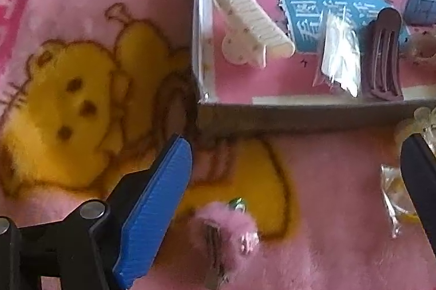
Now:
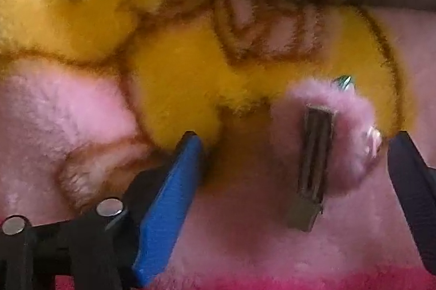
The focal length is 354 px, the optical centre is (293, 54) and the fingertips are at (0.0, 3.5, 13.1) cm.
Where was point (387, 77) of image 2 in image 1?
[278, 191]
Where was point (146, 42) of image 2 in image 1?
[114, 174]
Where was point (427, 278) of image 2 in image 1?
out of view
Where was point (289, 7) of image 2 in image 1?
[208, 144]
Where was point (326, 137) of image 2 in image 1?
[217, 240]
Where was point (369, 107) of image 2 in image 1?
[249, 220]
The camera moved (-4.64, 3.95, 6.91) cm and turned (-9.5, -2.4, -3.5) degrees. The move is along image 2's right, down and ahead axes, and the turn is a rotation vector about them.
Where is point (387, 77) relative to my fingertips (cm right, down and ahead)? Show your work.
In image 1: (278, 191)
Lens distortion: small
Corrected for the turn = (278, 191) rotated by (9.5, 2.4, 3.5) degrees = (287, 126)
Parallax in x = 287 − 387 = -100 px
Pixels from centre = 287 − 293 = -6 px
Depth = (focal length × move right − pixels from centre × move ahead) ÷ parallax = (354 × (-4.64) − (-6) × 6.91) ÷ (-100) = (-1642.56 − (-41.46)) ÷ (-100) = -1601.1 ÷ (-100) = 16.0 cm
Right of the camera = (x − centre x) × depth ÷ focal length = (387 − 293) × 16.0 ÷ 354 = 4.2 cm
Down from the camera = (y − centre y) × depth ÷ focal length = (77 − 54) × 16.0 ÷ 354 = 1.0 cm
Offset = (right, down, depth) − fingertips = (4.2, 1.0, 16.0) − (0.0, 3.5, 13.1) = (4.2, -2.5, 2.9) cm
Between the fingers? no
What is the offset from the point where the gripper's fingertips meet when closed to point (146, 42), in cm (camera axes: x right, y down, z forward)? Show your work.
In image 1: (114, 174)
Lens distortion: too large to triangulate
Depth by eye ≈ 13.1 cm
Right of the camera ≈ -5.8 cm
Down from the camera ≈ -0.5 cm
Offset = (right, down, depth) − fingertips = (-5.8, -0.5, 13.1) − (0.0, 3.5, 13.1) = (-5.8, -4.0, 0.0) cm
Between the fingers? no
